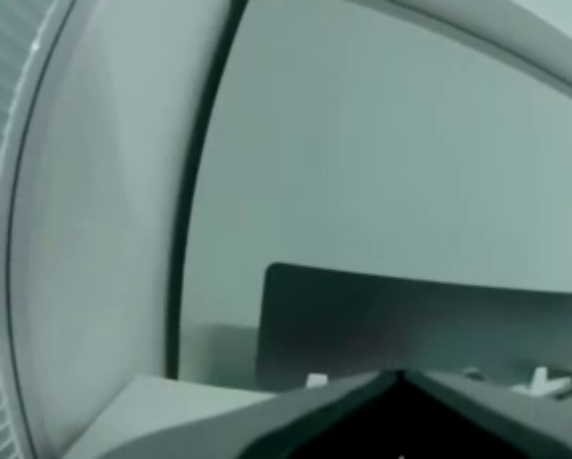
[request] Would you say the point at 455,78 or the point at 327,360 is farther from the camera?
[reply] Between the point at 455,78 and the point at 327,360, the one lying at greater depth is the point at 455,78.
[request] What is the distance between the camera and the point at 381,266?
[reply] In camera coordinates, the point at 381,266 has a depth of 69.4cm.
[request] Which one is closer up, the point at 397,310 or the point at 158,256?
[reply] Between the point at 397,310 and the point at 158,256, the one closer to the camera is the point at 397,310.
